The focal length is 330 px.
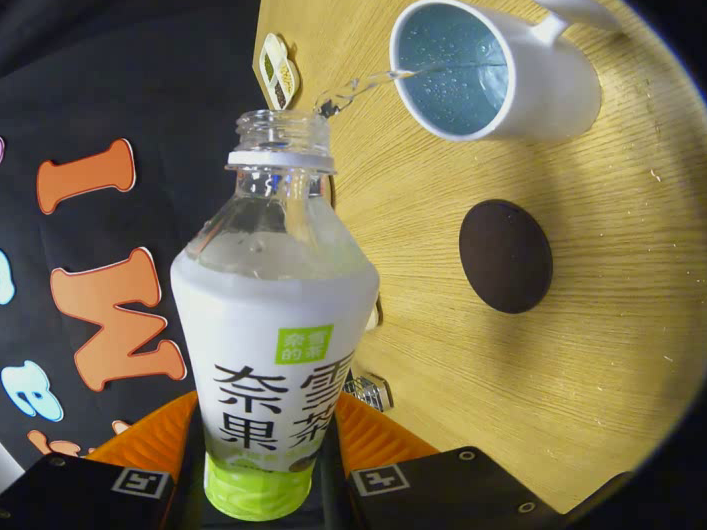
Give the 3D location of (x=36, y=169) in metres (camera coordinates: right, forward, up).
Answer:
(-0.740, 0.477, 0.269)

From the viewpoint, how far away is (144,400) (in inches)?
22.05

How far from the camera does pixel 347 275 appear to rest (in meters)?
0.078

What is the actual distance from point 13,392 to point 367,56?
111.7cm

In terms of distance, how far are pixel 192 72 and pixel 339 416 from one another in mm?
870

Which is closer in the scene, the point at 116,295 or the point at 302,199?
the point at 302,199

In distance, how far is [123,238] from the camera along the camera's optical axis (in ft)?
1.835

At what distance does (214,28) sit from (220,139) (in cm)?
43.4

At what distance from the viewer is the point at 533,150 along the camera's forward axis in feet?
0.567

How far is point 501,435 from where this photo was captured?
9.34 inches

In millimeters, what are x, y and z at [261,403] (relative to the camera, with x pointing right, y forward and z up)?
(-23, 80, -44)

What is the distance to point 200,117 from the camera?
0.617 meters

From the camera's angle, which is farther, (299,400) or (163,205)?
(163,205)

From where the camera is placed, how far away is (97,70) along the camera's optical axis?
513mm

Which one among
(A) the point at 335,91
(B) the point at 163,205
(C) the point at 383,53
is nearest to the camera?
(C) the point at 383,53

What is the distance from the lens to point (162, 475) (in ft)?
0.191

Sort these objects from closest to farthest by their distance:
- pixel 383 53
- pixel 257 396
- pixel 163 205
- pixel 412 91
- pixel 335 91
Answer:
pixel 257 396 < pixel 412 91 < pixel 383 53 < pixel 335 91 < pixel 163 205

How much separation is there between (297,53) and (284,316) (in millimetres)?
555

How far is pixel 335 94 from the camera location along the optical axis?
38.8 centimetres

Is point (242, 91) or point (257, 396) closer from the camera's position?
point (257, 396)

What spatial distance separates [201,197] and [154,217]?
0.371ft

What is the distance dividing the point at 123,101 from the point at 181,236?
0.438 metres

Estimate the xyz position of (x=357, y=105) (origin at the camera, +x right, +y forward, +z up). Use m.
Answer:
(0.016, 0.350, 0.215)
